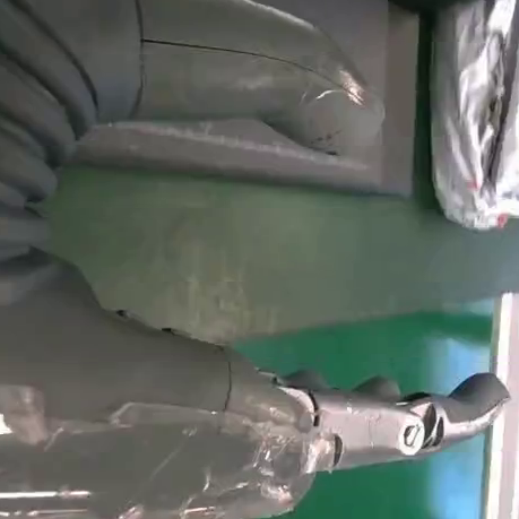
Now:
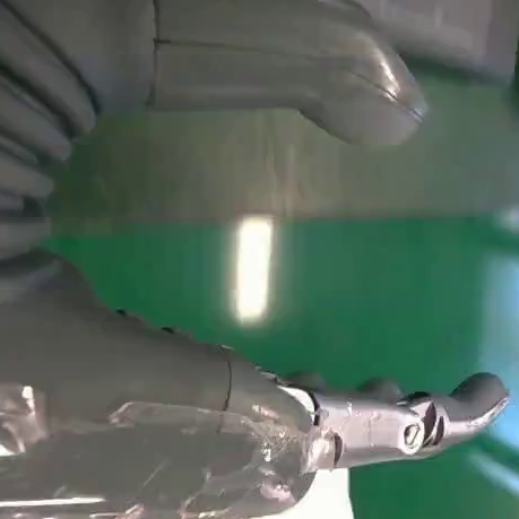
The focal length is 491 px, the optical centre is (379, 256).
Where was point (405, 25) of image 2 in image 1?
[302, 161]
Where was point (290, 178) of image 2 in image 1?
[195, 307]
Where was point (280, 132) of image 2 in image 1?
[184, 265]
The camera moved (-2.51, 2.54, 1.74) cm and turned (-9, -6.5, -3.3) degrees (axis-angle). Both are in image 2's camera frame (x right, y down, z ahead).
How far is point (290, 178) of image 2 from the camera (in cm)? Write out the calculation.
In image 1: (195, 307)
Lens distortion: small
Without the rotation = (195, 307) rotated by (9, 6.5, 3.3) degrees = (256, 220)
Shift in y = 220 − 178 = 42 px
Pixels from centre = 220 − 256 = -36 px
Depth = (focal length × move down − pixels from centre × move ahead) / shift = (491 × 2.54 − (-36) × 1.74) / 42 = (1247.14 − (-62.64)) / 42 = 1309.78 / 42 = 31.2 cm
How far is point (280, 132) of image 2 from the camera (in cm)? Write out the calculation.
In image 1: (184, 265)
Lens distortion: small
Without the rotation = (184, 265) rotated by (9, 6.5, 3.3) degrees = (246, 179)
Shift in y = 179 − 132 = 47 px
Pixels from centre = 179 − 256 = -77 px
Depth = (focal length × move down − pixels from centre × move ahead) / shift = (491 × 2.54 − (-77) × 1.74) / 47 = (1247.14 − (-133.98)) / 47 = 1381.12 / 47 = 29.4 cm
